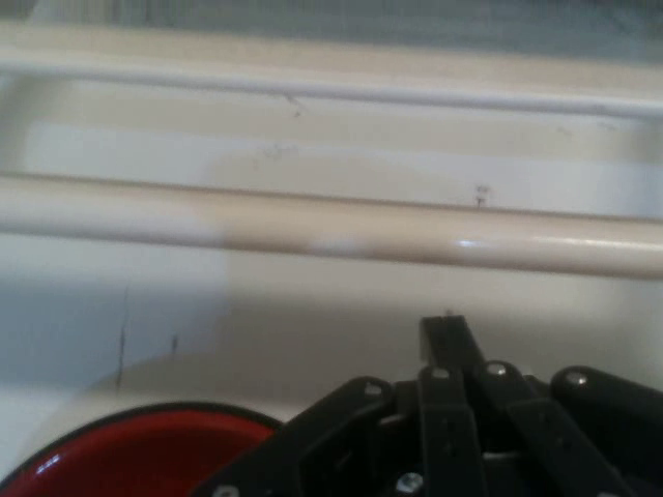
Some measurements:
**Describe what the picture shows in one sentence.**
A black robotic gripper and a round red object with a dark rim are at the bottom of the view, in front of a marked whitish surface with two pale horizontal bars across it.

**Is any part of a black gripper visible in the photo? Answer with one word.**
Yes

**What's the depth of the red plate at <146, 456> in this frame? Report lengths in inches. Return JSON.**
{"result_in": 8.9}

